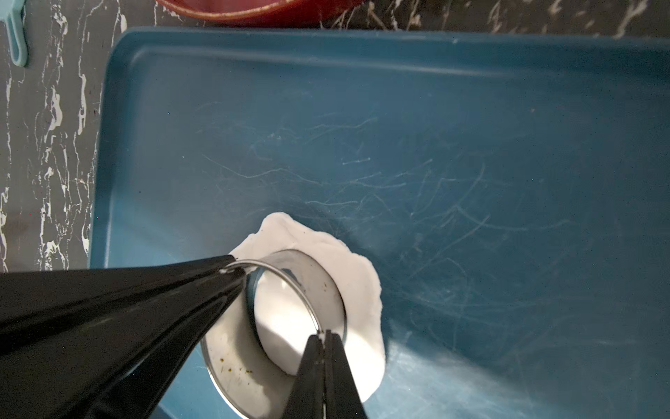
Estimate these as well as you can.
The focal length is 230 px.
The distance between the camera and pixel column 199, row 30 comes out to 14.3 cm.
Of pixel column 342, row 86 and pixel column 46, row 16, the one in front from the camera's view is pixel column 342, row 86.
Relative to the camera, pixel column 389, row 107 sits at a depth of 10.9 cm.
The range from the camera to pixel column 247, row 360 is 13.7 cm.
Pixel column 565, row 200 has a depth from the camera of 8.7 cm.
